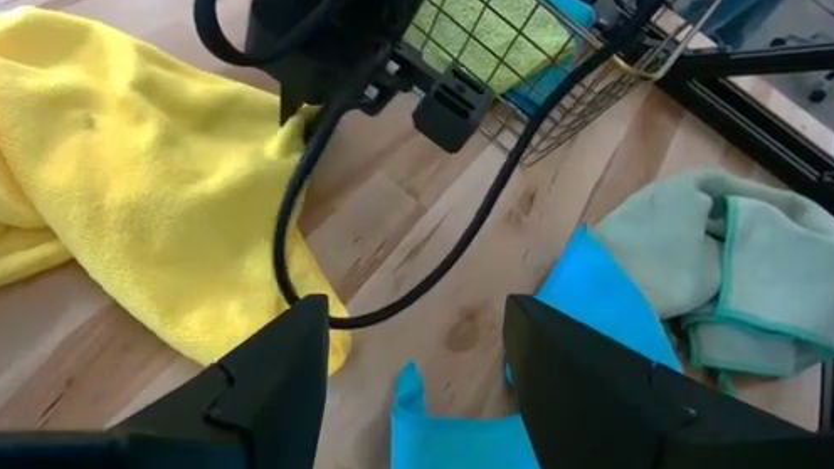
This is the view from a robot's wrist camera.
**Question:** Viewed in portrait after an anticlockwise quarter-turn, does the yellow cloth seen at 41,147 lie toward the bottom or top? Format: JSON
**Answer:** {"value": "bottom"}

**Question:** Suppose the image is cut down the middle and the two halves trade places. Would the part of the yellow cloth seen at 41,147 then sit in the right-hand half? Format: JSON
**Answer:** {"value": "yes"}

